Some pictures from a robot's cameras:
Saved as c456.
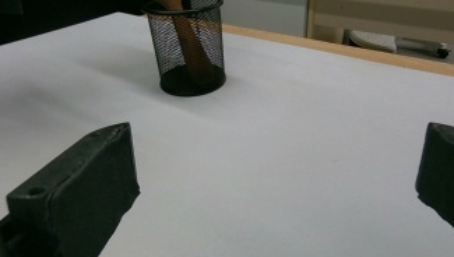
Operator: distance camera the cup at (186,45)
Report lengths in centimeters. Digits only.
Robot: 32.3
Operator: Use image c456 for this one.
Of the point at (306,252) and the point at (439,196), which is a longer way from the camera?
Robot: point at (306,252)
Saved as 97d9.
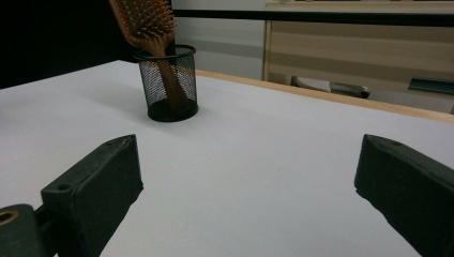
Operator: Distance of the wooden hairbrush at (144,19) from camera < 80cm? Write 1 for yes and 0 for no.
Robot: 1
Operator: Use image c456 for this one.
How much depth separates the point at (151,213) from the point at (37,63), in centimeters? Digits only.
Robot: 24.7
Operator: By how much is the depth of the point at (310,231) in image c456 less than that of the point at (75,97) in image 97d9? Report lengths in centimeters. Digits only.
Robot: 25.1
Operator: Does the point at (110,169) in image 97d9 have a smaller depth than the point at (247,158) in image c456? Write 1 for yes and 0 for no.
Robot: 1
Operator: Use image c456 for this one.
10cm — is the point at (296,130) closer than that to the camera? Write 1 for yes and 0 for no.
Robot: 0
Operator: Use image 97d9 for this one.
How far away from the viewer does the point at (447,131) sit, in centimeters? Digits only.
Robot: 31.6
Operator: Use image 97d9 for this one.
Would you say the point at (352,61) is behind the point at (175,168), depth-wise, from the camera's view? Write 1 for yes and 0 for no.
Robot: 1
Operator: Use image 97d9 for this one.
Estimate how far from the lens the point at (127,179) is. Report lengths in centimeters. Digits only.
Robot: 8.4
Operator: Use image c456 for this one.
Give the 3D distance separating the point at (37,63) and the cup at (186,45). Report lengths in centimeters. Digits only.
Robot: 28.2
